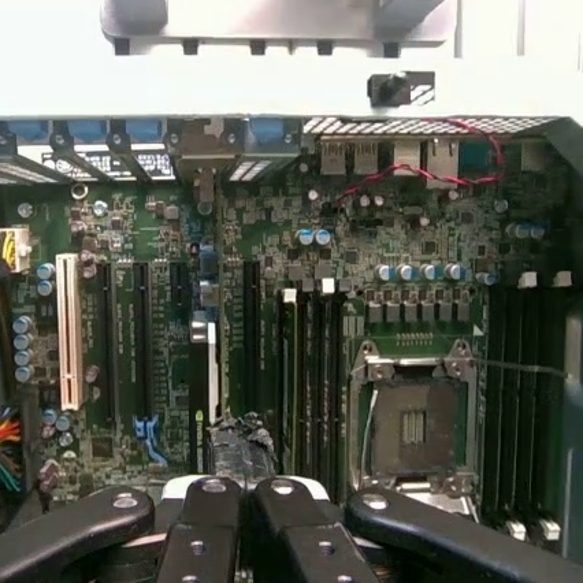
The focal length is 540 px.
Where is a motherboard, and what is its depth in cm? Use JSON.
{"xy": [303, 304], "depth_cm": 30.3}
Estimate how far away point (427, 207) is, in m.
0.307
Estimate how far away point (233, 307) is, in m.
0.307
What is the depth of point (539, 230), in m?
0.305
